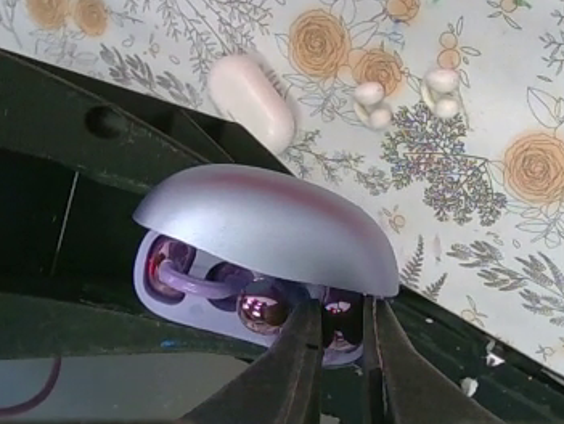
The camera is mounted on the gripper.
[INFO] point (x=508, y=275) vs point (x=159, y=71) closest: point (x=508, y=275)
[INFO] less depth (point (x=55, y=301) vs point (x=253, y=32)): point (x=55, y=301)
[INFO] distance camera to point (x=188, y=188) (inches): 5.5
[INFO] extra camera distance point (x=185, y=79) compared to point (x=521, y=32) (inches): 4.5
